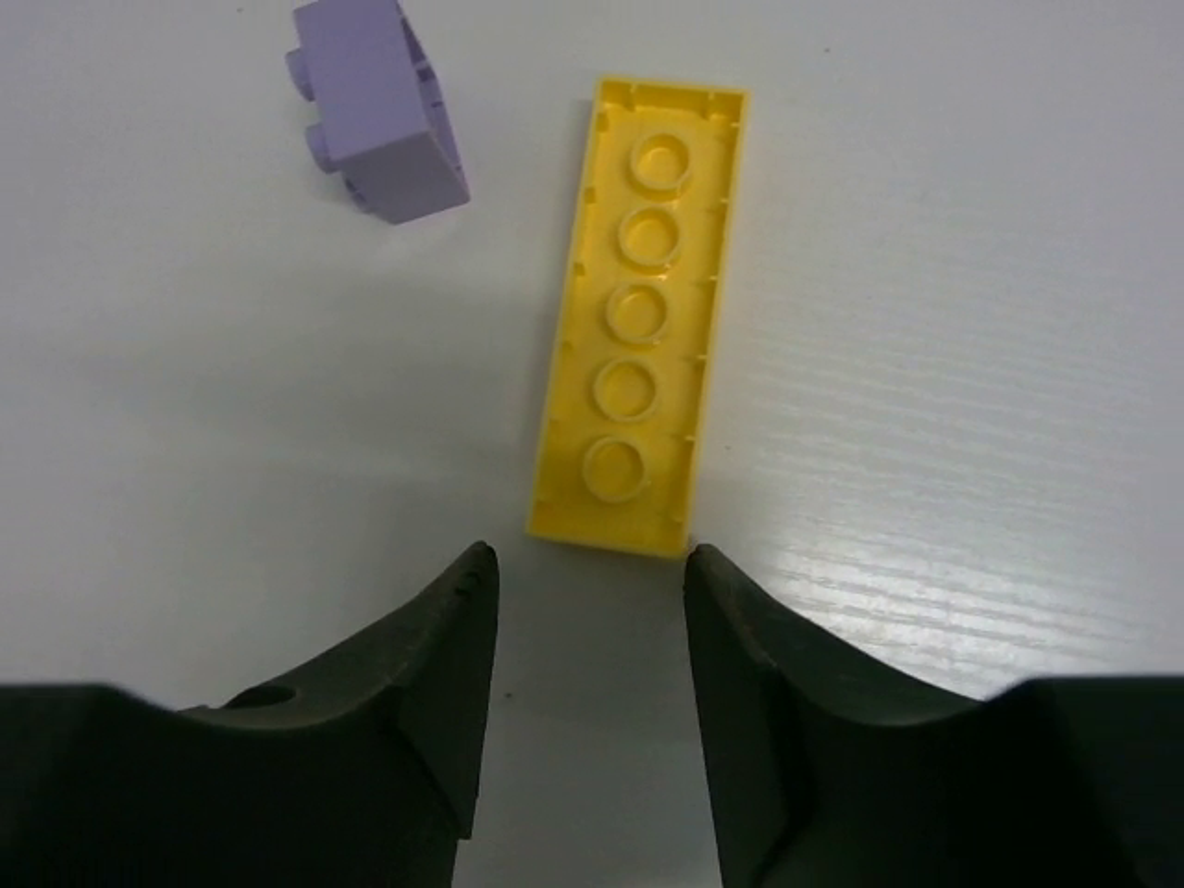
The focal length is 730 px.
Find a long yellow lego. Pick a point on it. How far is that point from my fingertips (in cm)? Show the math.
Where the fingertips would meet: pixel (591, 563), depth ≈ 14.9 cm
Long yellow lego: pixel (618, 448), depth ≈ 14.8 cm
Ahead = object depth − fingertip depth = 14.8 − 14.9 = -0.1 cm
Right of the fingertips ≈ 0.6 cm
Down from the fingertips ≈ -2.3 cm
Total distance = √(ahead² + right² + down²) = √((-0.1)² + 0.6² + (-2.3)²) = 2.4 cm
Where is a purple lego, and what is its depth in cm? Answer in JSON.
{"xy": [383, 130], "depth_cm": 13.0}
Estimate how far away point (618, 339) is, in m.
0.148
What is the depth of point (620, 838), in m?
0.147
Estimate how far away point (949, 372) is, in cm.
15.1
